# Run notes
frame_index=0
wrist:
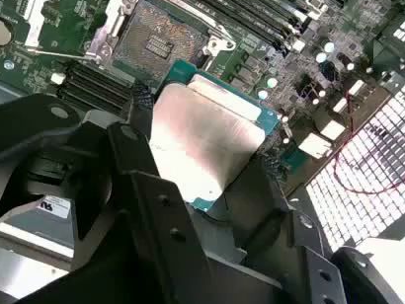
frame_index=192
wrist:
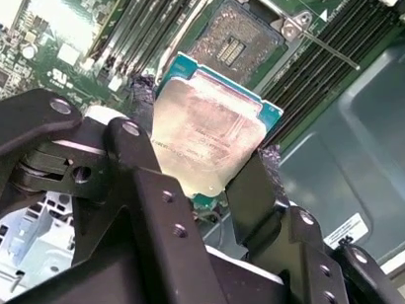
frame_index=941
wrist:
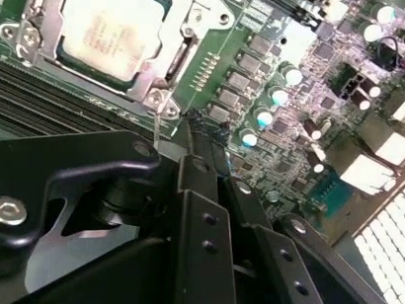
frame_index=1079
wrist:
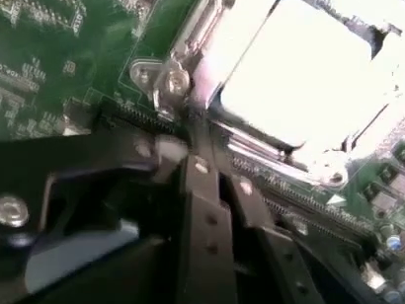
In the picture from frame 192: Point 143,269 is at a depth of 7.1 centimeters.
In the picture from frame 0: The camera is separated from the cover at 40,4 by 24.0 centimeters.
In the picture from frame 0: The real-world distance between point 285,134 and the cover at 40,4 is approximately 22.2 centimeters.
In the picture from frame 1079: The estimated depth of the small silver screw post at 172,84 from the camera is 14.6 centimeters.
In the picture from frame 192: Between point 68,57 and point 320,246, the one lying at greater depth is point 68,57.
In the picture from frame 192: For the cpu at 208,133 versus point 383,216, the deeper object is point 383,216.
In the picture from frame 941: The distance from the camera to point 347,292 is 9.9 centimeters.
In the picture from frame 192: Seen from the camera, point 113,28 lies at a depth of 26.6 centimeters.
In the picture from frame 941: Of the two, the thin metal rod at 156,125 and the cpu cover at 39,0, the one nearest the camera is the cpu cover.
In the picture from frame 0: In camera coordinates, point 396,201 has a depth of 25.6 centimeters.
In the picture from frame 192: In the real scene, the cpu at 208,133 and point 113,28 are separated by 15.7 centimeters, point to point.
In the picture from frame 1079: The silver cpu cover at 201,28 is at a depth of 13.6 centimeters.
